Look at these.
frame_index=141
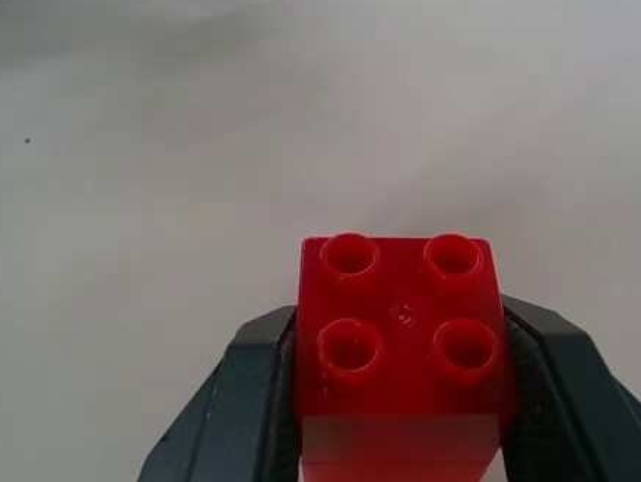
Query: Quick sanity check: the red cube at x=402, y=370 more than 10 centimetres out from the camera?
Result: No
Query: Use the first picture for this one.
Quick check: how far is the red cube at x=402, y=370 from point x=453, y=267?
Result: About 2.0 centimetres
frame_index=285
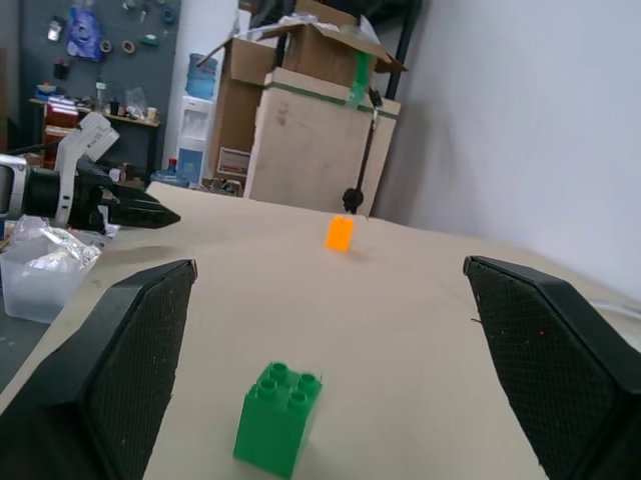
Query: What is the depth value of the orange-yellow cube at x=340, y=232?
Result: About 55.3 centimetres
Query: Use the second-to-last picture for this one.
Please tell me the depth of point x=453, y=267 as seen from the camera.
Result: About 8.8 centimetres
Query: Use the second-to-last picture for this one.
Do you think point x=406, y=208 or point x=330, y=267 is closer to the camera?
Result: Point x=330, y=267
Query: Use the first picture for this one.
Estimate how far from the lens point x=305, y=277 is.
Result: About 8.8 centimetres
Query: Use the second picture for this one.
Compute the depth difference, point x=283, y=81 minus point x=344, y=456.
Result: About 98.8 centimetres
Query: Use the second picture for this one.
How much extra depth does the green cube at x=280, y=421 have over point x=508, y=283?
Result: About 10.0 centimetres
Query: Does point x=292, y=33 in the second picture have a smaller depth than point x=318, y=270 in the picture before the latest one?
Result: No
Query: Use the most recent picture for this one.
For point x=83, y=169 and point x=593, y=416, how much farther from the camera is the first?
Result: About 31.5 centimetres
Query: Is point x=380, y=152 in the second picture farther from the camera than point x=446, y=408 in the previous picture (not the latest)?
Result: Yes
